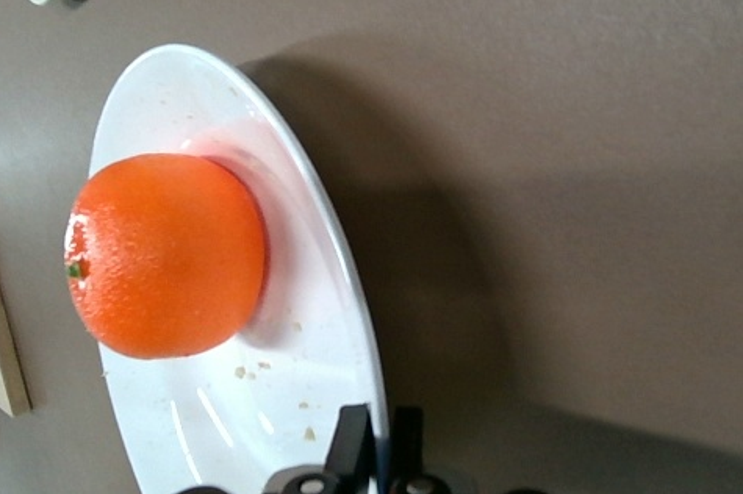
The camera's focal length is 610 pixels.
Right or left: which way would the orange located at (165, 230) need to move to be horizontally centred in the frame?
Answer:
right
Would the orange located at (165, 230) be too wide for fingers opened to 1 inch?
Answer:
yes
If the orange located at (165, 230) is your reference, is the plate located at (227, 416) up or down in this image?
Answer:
down
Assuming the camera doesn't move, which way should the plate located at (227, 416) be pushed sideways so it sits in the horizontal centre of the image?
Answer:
right
